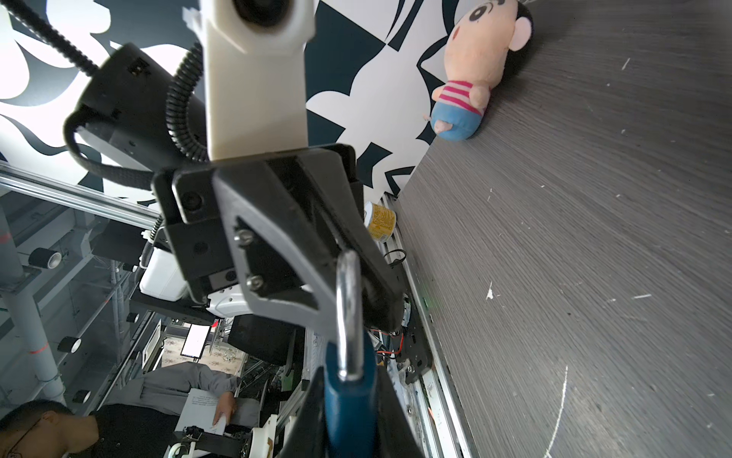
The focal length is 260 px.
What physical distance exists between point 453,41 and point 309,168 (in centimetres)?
38.5

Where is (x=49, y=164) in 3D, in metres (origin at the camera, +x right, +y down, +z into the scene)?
(-0.659, -0.140, 0.563)

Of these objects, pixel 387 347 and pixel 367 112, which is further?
pixel 367 112

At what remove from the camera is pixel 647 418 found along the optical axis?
0.562 ft

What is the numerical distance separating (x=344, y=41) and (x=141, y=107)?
43.8 centimetres

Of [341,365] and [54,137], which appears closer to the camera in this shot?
[341,365]

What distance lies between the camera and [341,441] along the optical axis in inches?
2.48

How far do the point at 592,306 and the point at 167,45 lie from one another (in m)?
0.69

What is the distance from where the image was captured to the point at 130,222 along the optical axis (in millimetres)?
634

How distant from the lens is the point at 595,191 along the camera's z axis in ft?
0.77

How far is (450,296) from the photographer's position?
0.36 metres

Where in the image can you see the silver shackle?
(348, 309)

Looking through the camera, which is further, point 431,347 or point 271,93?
point 431,347

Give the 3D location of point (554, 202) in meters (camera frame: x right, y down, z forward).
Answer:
(0.215, -0.029, 0.267)

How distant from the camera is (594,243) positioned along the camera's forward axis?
0.23 m

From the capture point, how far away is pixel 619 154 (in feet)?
0.75

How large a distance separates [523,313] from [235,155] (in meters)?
0.30

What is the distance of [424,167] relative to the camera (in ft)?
1.74
